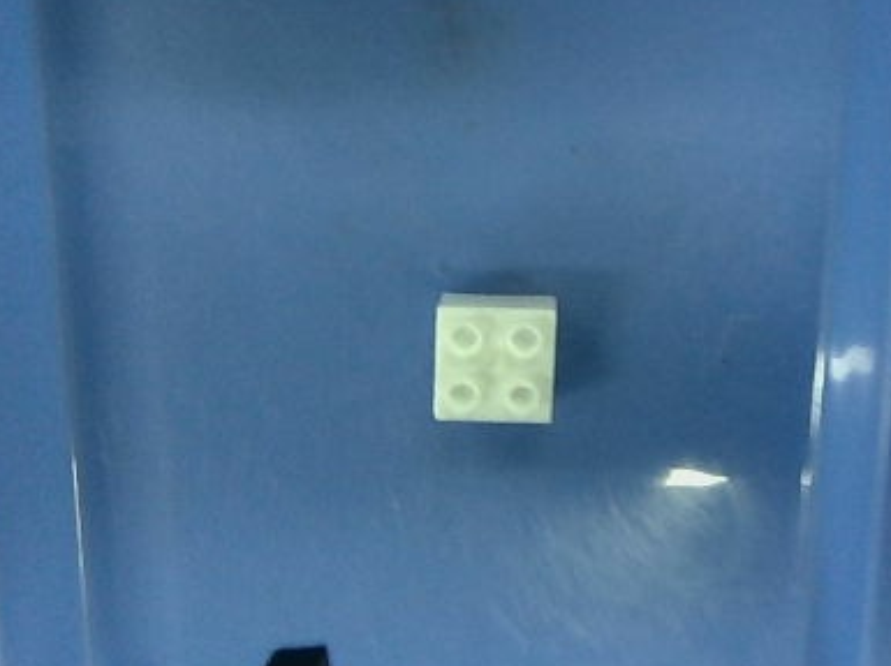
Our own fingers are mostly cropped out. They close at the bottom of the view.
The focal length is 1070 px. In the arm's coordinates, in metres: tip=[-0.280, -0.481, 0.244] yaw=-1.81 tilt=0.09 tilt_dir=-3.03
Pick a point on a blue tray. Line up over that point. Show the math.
Blue tray: pixel (299, 26)
Spot straight below the gripper: (607, 373)
Offset right in the picture ≈ -0.084 m
Offset up in the picture ≈ 0.099 m
Picture right, in the arm's axes = (cos(yaw), sin(yaw)) = (cos(-1.81), sin(-1.81)) = (-0.237, -0.972)
Picture up, in the arm's axes = (-sin(yaw), cos(yaw)) = (0.972, -0.237)
Move = offset right × picture right + offset up × picture up = -0.084 × (-0.237, -0.972) + 0.099 × (0.972, -0.237) = (0.116, 0.058) m
Goal = tip + move = (-0.280, -0.481) + (0.116, 0.058) = (-0.164, -0.423) m
Distance to move = √(0.116² + 0.058²) = 0.130 m
Lined up before moving (within 0.02 m)? 0.130 ≥ 0.02, so no
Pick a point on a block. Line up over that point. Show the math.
Block: pixel (494, 341)
Spot straight below the gripper: (607, 373)
Offset right in the picture ≈ -0.032 m
Offset up in the picture ≈ 0.014 m
Picture right, in the arm's axes = (cos(yaw), sin(yaw)) = (cos(-1.81), sin(-1.81)) = (-0.237, -0.972)
Picture up, in the arm's axes = (-sin(yaw), cos(yaw)) = (0.972, -0.237)
Move = offset right × picture right + offset up × picture up = -0.032 × (-0.237, -0.972) + 0.014 × (0.972, -0.237) = (0.021, 0.028) m
Goal = tip + move = (-0.280, -0.481) + (0.021, 0.028) = (-0.259, -0.453) m
Distance to move = √(0.021² + 0.028²) = 0.035 m
Lined up before moving (within 0.02 m)? 0.035 ≥ 0.02, so no
